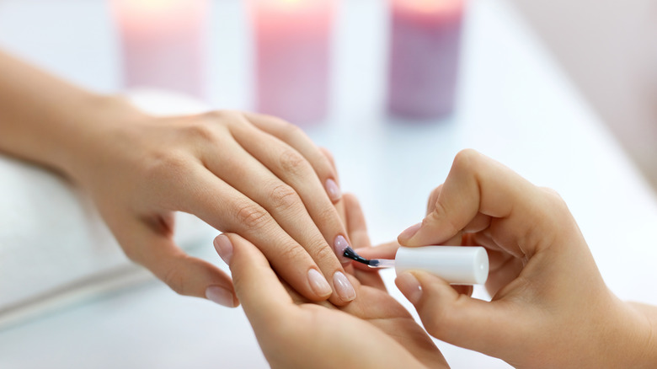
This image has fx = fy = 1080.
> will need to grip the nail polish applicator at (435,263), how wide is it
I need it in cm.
1.2 centimetres
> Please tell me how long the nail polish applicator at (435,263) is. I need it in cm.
6.3 centimetres
